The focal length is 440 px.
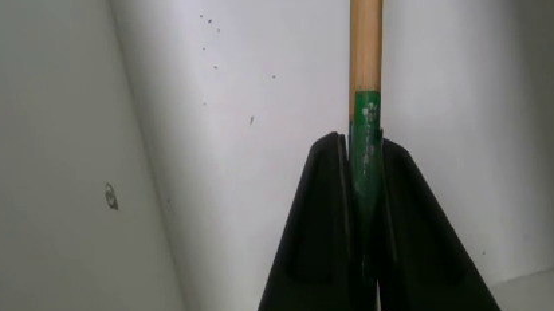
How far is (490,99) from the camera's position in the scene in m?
0.232

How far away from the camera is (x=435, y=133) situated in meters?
0.233

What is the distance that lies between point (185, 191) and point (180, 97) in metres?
0.049

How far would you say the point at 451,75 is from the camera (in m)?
0.233

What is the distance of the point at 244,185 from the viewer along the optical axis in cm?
23.3

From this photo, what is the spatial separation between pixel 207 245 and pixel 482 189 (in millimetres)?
153

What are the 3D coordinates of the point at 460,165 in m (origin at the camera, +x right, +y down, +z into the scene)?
(0.102, 0.005, 0.233)

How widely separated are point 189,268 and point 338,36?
0.144 meters

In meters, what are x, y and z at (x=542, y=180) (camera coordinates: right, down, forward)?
(0.149, 0.014, 0.231)

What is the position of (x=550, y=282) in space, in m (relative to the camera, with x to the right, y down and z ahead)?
(0.145, 0.067, 0.217)

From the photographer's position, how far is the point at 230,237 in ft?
0.770

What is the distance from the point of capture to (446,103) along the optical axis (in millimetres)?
233

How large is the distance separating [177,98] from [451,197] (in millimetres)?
157

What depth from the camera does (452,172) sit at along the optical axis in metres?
0.233

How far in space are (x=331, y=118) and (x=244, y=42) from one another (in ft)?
0.193

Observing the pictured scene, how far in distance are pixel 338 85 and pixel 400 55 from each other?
4.0 cm

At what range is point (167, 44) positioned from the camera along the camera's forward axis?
237 millimetres

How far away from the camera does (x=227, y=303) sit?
235 millimetres
